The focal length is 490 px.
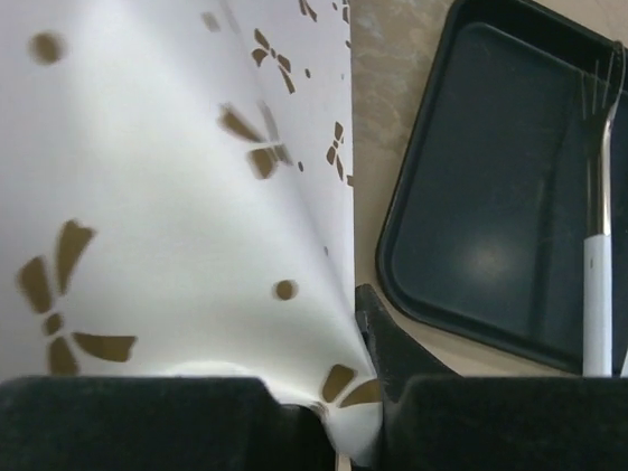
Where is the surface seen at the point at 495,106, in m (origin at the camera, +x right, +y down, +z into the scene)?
(0.129, -0.092, 0.336)

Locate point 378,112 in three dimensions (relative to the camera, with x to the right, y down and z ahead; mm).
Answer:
(43, -82, 320)

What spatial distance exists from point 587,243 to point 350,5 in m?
0.224

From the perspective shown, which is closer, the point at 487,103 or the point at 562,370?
the point at 562,370

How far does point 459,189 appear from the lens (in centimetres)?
32.0

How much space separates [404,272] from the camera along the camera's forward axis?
304 mm

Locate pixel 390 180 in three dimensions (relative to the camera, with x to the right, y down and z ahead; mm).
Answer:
(50, -36, 314)

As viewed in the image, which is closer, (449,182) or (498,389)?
(498,389)

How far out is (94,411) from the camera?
35 mm

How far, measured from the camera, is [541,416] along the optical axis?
0.104ft

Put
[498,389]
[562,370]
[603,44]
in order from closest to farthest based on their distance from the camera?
1. [498,389]
2. [562,370]
3. [603,44]

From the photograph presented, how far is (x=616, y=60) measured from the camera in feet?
1.082

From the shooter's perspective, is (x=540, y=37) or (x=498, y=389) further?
(x=540, y=37)

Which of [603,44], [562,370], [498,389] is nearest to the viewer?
[498,389]

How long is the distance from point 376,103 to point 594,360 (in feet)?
0.694

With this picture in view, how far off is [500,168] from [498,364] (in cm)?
13.4

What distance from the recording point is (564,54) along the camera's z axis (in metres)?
0.349

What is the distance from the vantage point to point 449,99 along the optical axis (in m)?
0.331

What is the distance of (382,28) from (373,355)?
0.295 meters

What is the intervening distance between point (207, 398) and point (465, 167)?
315mm

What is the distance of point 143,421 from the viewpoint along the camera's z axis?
0.034 metres

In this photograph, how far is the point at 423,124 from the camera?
0.318 m

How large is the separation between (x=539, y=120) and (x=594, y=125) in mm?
38
